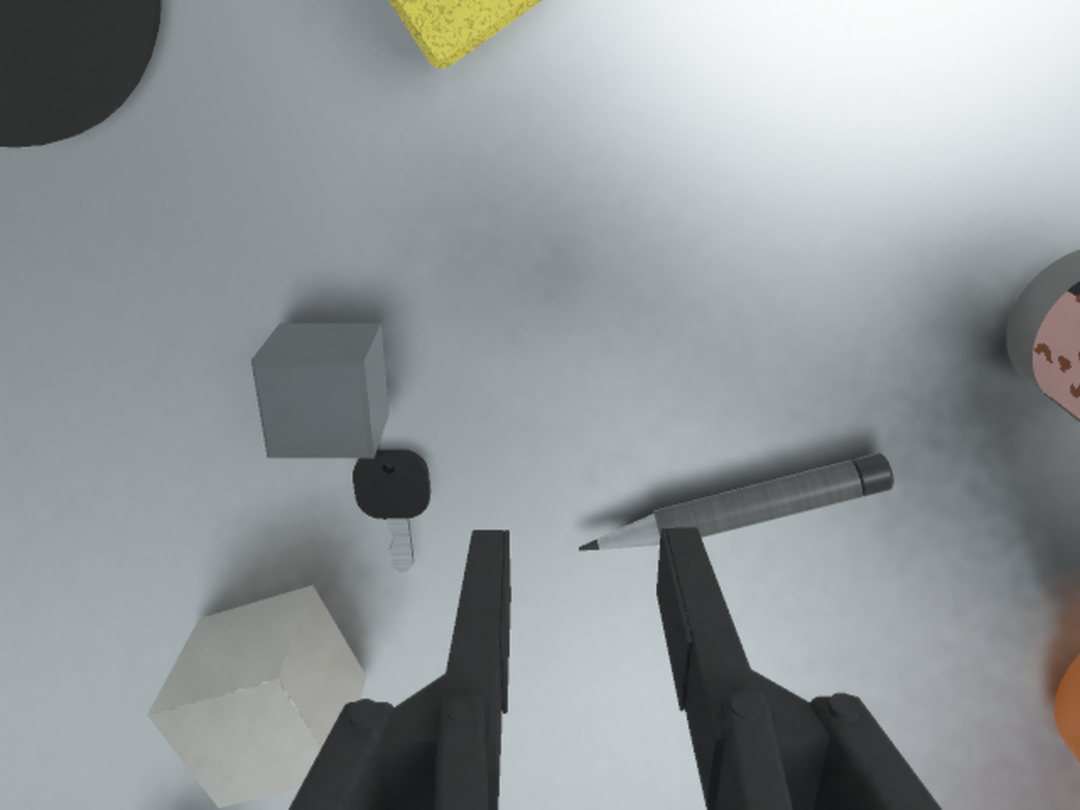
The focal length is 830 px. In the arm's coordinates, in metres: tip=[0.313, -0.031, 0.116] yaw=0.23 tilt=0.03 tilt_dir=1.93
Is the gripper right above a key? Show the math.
Key: at (394, 496)
Where the gripper would land: (568, 383)
Gap right in the picture ≈ -0.056 m
Gap up in the picture ≈ -0.038 m
Picture right, in the arm's axes = (cos(yaw), sin(yaw)) = (cos(0.23), sin(0.23)) = (0.974, 0.228)
Picture up, in the arm's axes = (-sin(yaw), cos(yaw)) = (-0.228, 0.974)
Move = gap right × picture right + gap up × picture up = -0.056 × (0.974, 0.228) + (-0.038) × (-0.228, 0.974) = (-0.046, -0.050) m
New position = tip + move = (0.313, -0.031) + (-0.046, -0.050) = (0.267, -0.081) m
Length of the move = √((-0.046)² + (-0.050)²) = 0.068 m
Lined up (within 0.02 m)? 0.068 ≥ 0.02, so no
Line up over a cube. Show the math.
Cube: at (323, 390)
Where the gripper would land: (568, 383)
Gap right in the picture ≈ -0.067 m
Gap up in the picture ≈ 0.013 m
Picture right, in the arm's axes = (cos(yaw), sin(yaw)) = (cos(0.23), sin(0.23)) = (0.974, 0.228)
Picture up, in the arm's axes = (-sin(yaw), cos(yaw)) = (-0.228, 0.974)
Move = gap right × picture right + gap up × picture up = -0.067 × (0.974, 0.228) + 0.013 × (-0.228, 0.974) = (-0.068, -0.003) m
New position = tip + move = (0.313, -0.031) + (-0.068, -0.003) = (0.245, -0.034) m
Length of the move = √((-0.068)² + (-0.003)²) = 0.068 m
Lined up already (within 0.02 m)? 0.068 ≥ 0.02, so no
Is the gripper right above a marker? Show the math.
Marker: at (758, 502)
Where the gripper would land: (568, 383)
Gap right in the picture ≈ 0.060 m
Gap up in the picture ≈ -0.037 m
Picture right, in the arm's axes = (cos(yaw), sin(yaw)) = (cos(0.23), sin(0.23)) = (0.974, 0.228)
Picture up, in the arm's axes = (-sin(yaw), cos(yaw)) = (-0.228, 0.974)
Move = gap right × picture right + gap up × picture up = 0.060 × (0.974, 0.228) + (-0.037) × (-0.228, 0.974) = (0.067, -0.022) m
New position = tip + move = (0.313, -0.031) + (0.067, -0.022) = (0.380, -0.053) m
Length of the move = √(0.067² + (-0.022)²) = 0.071 m
Lined up (within 0.02 m)? 0.071 ≥ 0.02, so no
